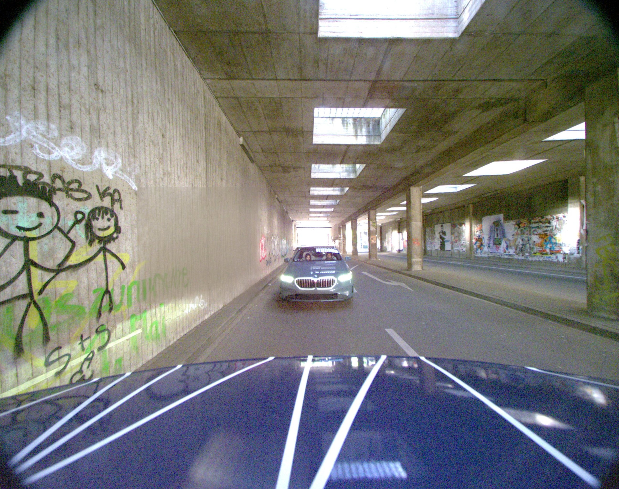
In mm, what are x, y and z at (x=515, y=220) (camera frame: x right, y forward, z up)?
(13160, 13968, 1723)

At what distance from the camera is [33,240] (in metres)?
1.69

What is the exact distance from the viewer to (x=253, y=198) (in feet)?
28.5

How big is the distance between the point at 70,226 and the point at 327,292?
4357mm

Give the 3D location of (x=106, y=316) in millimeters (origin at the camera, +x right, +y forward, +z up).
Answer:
(-2146, 2279, -733)

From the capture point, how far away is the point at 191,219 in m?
3.96

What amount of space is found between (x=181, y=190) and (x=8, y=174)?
2143 millimetres

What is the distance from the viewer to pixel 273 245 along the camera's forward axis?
13018 mm

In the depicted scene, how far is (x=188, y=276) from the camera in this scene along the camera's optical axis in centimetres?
383

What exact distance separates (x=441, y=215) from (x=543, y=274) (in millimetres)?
12443

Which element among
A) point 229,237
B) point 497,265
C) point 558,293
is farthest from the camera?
point 497,265

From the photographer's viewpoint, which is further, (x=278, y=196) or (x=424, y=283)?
(x=278, y=196)

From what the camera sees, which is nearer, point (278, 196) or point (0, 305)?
point (0, 305)

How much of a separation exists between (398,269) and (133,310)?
11.6 m

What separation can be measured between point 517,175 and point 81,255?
15741 millimetres

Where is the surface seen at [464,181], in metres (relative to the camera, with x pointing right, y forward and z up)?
(8.27, 11.72, 3.54)

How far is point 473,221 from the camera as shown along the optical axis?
1756 centimetres

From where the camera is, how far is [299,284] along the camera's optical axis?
506 cm

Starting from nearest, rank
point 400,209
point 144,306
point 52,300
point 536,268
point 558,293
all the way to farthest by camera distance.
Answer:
1. point 52,300
2. point 144,306
3. point 558,293
4. point 536,268
5. point 400,209

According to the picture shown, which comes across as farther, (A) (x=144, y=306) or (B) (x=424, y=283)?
(B) (x=424, y=283)

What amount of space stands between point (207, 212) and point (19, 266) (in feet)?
10.4

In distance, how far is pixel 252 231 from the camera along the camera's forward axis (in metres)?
8.26

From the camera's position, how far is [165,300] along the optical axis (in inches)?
127
